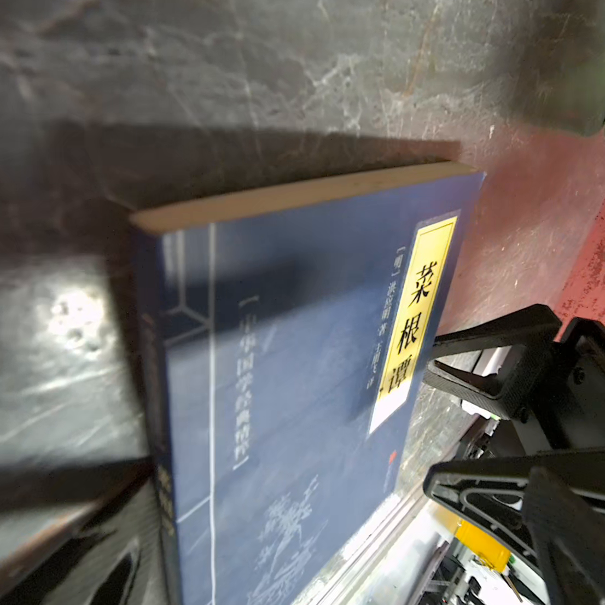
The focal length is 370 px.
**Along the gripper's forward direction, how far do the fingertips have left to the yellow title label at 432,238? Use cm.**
Approximately 6.5cm

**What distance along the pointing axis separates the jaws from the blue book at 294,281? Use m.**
Approximately 0.013m

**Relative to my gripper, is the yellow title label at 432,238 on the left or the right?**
Right

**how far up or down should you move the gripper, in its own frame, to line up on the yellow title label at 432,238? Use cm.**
4.0cm up

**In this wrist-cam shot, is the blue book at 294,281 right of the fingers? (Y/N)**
N

